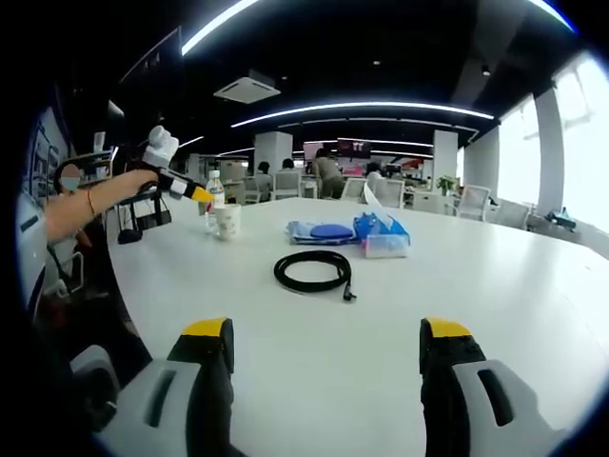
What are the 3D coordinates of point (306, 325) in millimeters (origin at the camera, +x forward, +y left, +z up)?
(212, 15, -105)

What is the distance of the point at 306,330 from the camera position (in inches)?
7.95

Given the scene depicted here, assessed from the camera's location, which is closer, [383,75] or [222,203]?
[222,203]

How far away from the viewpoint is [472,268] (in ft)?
1.113

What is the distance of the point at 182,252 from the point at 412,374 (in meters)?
0.478

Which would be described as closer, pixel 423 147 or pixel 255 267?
pixel 255 267

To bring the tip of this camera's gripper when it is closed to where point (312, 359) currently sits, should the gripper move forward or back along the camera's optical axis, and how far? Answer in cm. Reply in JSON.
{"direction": "forward", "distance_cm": 3.5}

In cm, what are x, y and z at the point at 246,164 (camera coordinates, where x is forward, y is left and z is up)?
(551.2, 219.0, 204.3)

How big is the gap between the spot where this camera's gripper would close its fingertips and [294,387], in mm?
80

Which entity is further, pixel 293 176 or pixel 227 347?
pixel 293 176

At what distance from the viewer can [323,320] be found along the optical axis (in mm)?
221

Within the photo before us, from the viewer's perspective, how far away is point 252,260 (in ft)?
1.223

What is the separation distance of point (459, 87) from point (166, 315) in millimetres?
4778

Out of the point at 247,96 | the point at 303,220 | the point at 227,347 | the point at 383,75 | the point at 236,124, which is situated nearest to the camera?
the point at 227,347

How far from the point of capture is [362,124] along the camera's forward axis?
5286 mm

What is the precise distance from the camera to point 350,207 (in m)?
1.050

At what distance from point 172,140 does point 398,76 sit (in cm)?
410.6

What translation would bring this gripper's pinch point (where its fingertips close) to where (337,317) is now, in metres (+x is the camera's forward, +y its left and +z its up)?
(0.099, -0.009, -0.047)

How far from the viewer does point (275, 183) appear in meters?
3.743

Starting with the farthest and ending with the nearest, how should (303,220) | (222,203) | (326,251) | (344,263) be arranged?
(303,220) → (222,203) → (326,251) → (344,263)

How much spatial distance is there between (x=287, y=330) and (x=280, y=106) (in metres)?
5.219

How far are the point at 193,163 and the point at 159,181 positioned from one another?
6.153m

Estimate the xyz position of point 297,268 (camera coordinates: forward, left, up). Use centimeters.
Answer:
(34.8, 4.0, -6.2)

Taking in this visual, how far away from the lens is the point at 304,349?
0.174 m

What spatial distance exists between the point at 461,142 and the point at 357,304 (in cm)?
683.0

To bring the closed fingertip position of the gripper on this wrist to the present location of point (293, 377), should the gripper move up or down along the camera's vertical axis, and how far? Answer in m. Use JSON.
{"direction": "down", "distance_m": 0.070}

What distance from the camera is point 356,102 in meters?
3.837
